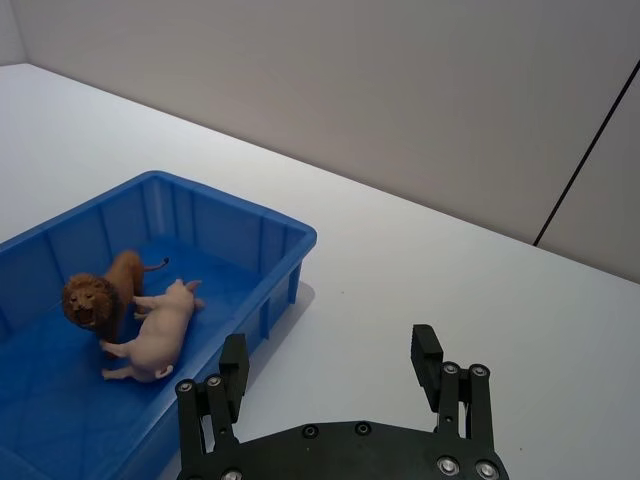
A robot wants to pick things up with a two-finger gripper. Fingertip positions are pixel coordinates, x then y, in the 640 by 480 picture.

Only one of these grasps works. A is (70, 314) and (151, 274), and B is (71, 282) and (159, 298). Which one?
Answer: B

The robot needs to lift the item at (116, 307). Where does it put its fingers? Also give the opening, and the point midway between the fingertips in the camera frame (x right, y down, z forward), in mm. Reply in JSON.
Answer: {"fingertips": [[57, 298], [144, 317]], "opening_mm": 63, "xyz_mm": [-151, 47, 273]}

